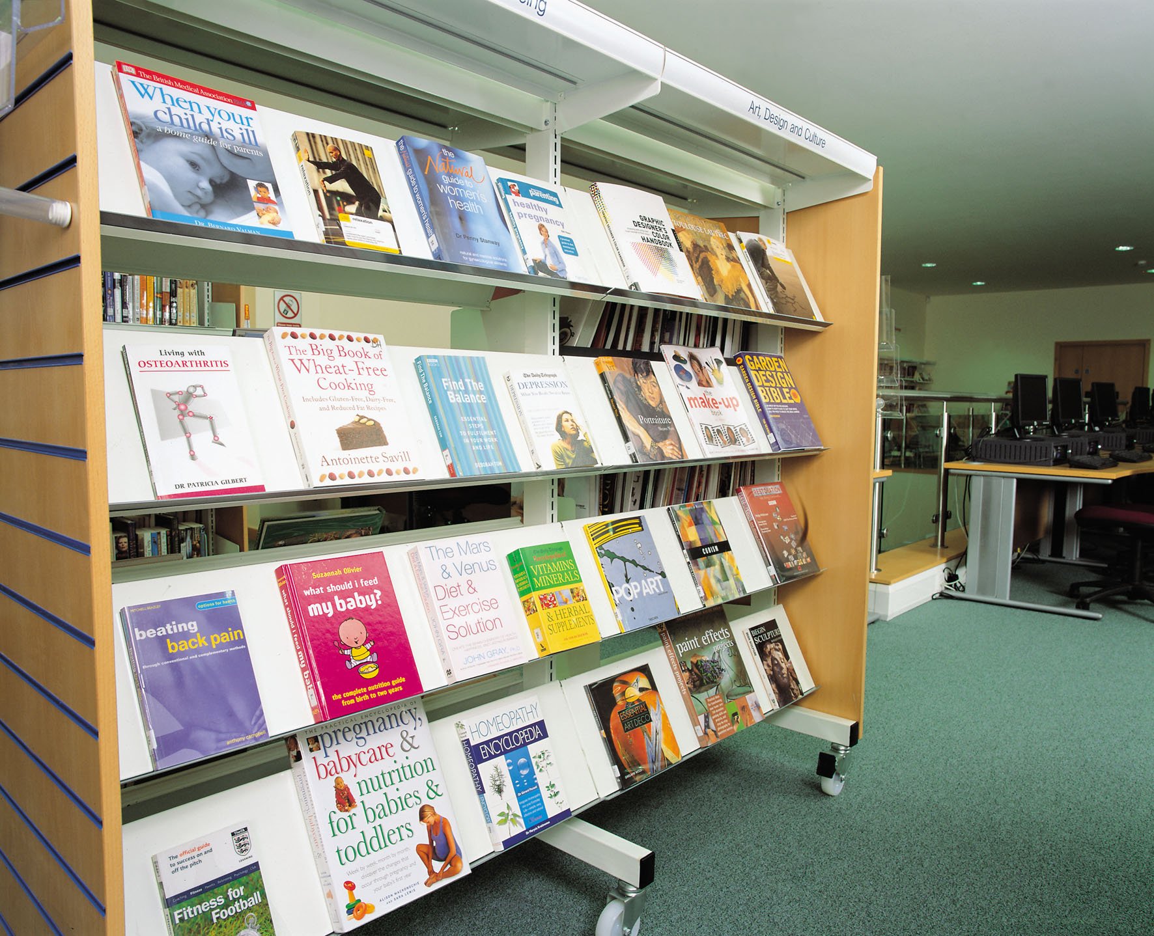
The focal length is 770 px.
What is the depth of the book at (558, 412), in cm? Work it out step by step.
Opposite edges: (533, 368), (569, 468)
Physical span ≈ 24.2 cm
Span in pixels = √((569 - 533)² + (468 - 368)²) = 106 px
Distance = focal length · physical span / span in pixels = 770 · 24.2 / 106 = 175.8 cm
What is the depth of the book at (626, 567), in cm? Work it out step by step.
Opposite edges: (613, 519), (652, 625)
Physical span ≈ 28.3 cm
Span in pixels = √((652 - 613)² + (625 - 519)²) = 113 px
Distance = focal length · physical span / span in pixels = 770 · 28.3 / 113 = 192.8 cm
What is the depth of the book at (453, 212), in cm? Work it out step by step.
Opposite edges: (397, 140), (525, 272)
Physical span ≈ 38.0 cm
Span in pixels = √((525 - 397)² + (272 - 140)²) = 184 px
Distance = focal length · physical span / span in pixels = 770 · 38.0 / 184 = 159.0 cm
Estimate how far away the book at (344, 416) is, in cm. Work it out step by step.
Opposite edges: (323, 330), (366, 483)
Physical span ≈ 28.7 cm
Span in pixels = √((366 - 323)² + (483 - 330)²) = 159 px
Distance = focal length · physical span / span in pixels = 770 · 28.7 / 159 = 139.0 cm
